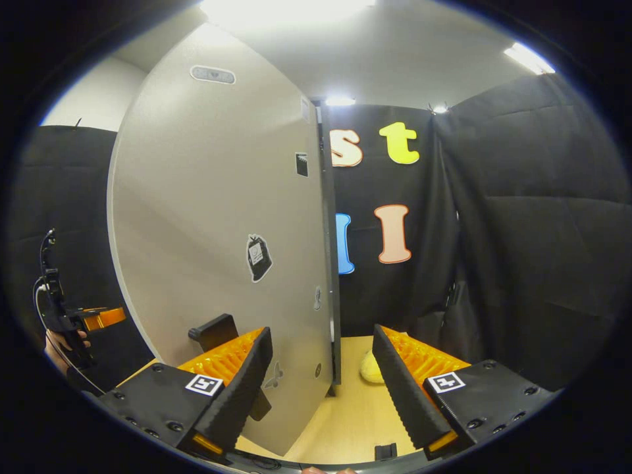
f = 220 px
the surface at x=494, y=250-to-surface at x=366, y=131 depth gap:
12 in.
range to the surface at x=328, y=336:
16 in.
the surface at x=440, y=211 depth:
34 in.
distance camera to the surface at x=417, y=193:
35 in.
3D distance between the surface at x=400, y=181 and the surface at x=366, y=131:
13 in.
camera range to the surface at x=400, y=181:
35 in.
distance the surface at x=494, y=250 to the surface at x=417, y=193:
18 in.
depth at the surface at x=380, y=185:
35 in.
